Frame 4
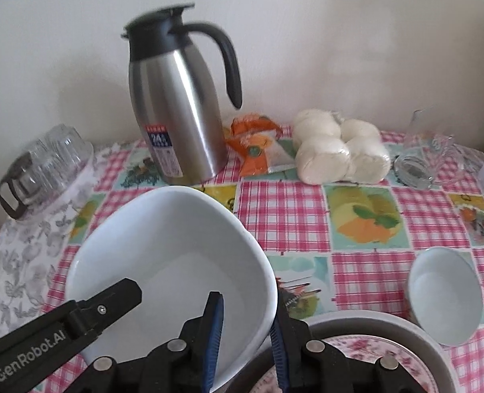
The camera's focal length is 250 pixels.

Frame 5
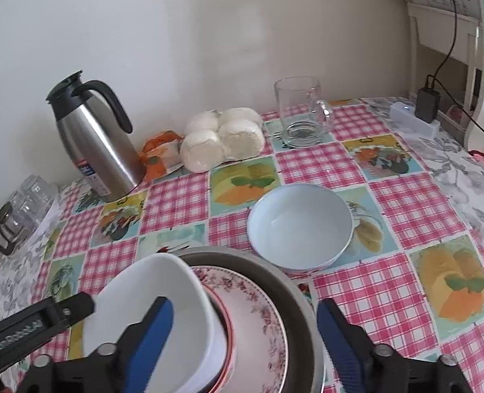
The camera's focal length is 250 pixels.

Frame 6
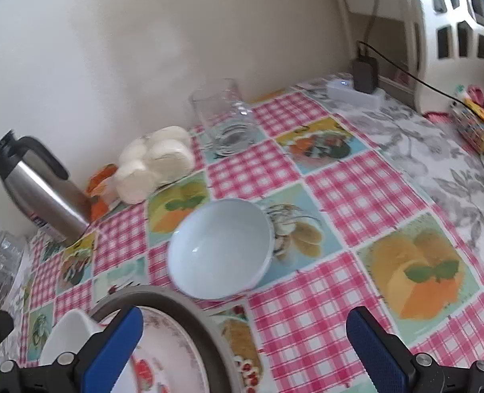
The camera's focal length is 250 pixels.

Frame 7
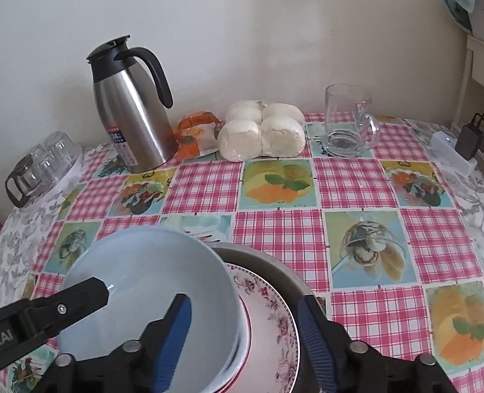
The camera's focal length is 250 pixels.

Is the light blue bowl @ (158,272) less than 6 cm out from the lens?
No
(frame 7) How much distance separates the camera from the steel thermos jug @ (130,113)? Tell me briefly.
40.0 cm, roughly.
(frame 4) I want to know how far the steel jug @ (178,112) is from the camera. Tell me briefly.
About 31.2 cm from the camera.
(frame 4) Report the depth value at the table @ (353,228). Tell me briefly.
Approximately 30.2 cm.
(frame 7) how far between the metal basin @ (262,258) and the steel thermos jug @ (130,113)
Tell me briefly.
About 35.4 cm apart.
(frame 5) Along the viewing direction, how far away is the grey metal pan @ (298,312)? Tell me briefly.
Maybe 17.8 cm.
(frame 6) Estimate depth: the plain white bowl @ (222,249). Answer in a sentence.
Its depth is about 26.5 cm.
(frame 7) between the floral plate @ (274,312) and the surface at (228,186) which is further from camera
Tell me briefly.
Looks like the surface at (228,186).
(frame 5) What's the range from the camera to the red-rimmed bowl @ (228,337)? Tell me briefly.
14.5 cm from the camera.
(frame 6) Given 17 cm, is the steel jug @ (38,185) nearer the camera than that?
No
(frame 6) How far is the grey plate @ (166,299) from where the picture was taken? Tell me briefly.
Depth: 20.5 cm.
